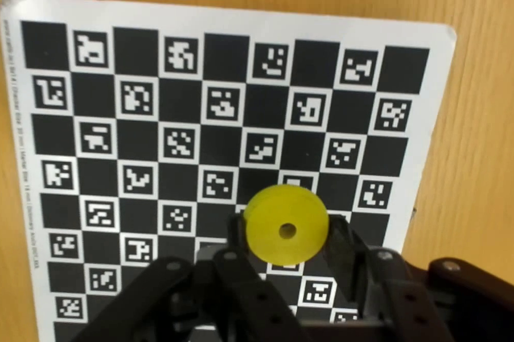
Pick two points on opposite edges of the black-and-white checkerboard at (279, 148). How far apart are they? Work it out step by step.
True size ≈ 20.1 cm
Opposite edges: (22, 181), (431, 129)
Size in the image = √((431 − 22)² + (181 − 129)²) = 412 px
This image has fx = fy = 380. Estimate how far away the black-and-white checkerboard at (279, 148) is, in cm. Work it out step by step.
Distance from the camera = focal length × true size ÷ size in the image = 380 × 20.1 ÷ 412 = 18.5 cm
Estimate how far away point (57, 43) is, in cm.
16.6
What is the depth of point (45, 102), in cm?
17.5
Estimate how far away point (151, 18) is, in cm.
16.2
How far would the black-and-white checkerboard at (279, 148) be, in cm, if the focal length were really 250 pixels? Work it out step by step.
Distance from the camera = focal length × true size ÷ size in the image = 250 × 20.1 ÷ 412 = 12.2 cm
